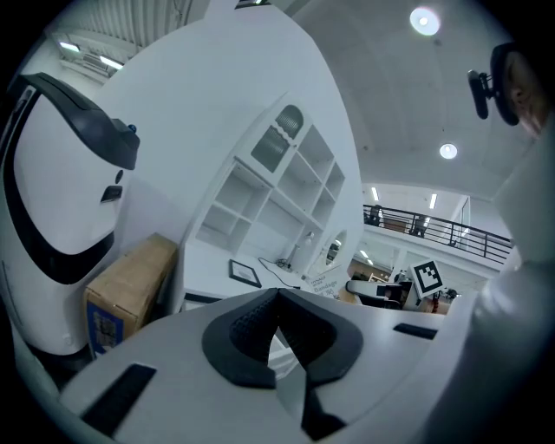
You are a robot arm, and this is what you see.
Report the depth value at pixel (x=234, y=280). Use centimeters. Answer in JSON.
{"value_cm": 50.1}
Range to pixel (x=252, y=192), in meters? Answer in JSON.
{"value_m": 0.951}
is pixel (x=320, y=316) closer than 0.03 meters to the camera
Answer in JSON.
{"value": false}
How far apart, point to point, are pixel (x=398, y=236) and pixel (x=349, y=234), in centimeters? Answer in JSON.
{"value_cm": 266.2}
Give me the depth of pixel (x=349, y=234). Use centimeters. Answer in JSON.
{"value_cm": 209.5}
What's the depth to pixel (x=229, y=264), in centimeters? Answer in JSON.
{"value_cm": 61.4}
